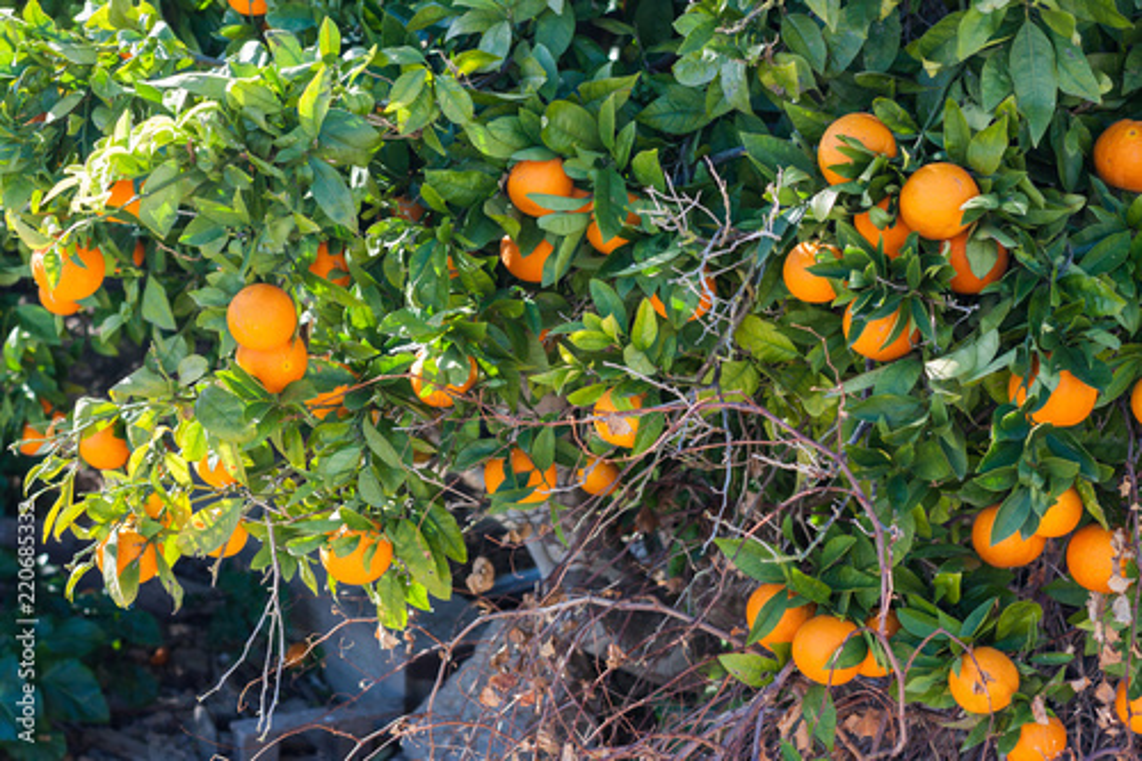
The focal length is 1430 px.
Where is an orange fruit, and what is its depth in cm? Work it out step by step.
Location: (1058, 401)
Edge pixels: (1008, 389), (1092, 405)
Apparent size = sqrt((1092 - 1008)**2 + (405 - 389)**2) = 86 px
Actual size ~ 7.8 cm
Distance = focal length * actual size / apparent size = 1430 * 7.8 / 86 = 129.7 cm
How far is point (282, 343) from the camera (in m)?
1.452
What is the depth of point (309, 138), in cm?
135.1
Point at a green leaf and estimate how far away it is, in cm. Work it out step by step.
Location: (1033, 78)
Edge pixels: (1028, 21), (1038, 142)
Apparent size = sqrt((1038 - 1028)**2 + (142 - 21)**2) = 121 px
Actual size ~ 10.8 cm
Distance = focal length * actual size / apparent size = 1430 * 10.8 / 121 = 127.6 cm
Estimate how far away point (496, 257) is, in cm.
153.4
